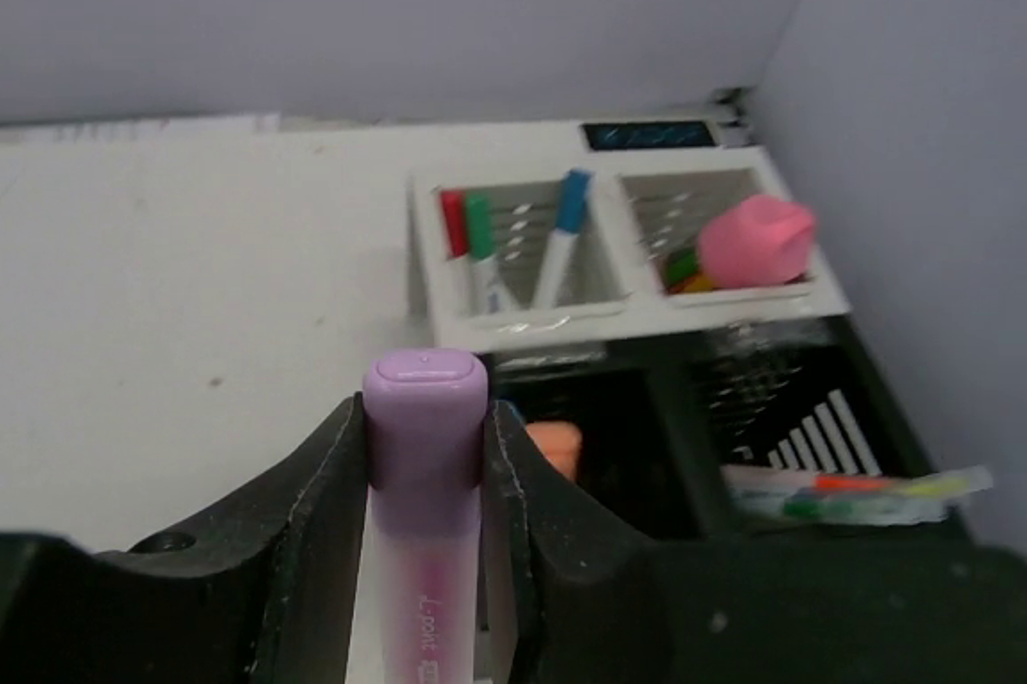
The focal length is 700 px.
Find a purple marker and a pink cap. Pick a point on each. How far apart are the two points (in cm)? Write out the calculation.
Purple marker: pixel (422, 581), depth ~ 14.9 cm
Pink cap: pixel (754, 240), depth ~ 30.4 cm
Offset in the image plane ~ 16.7 cm
Depth offset = 30.4 - 14.9 = 15.5 cm
Straight-line distance = sqrt(offset in the image plane**2 + depth offset**2) = sqrt(16.7**2 + 15.5**2) = 22.8 cm
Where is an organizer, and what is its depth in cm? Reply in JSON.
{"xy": [634, 322], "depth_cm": 30.1}
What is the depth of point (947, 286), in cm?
42.8
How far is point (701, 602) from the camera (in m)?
0.032
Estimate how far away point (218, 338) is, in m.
0.435
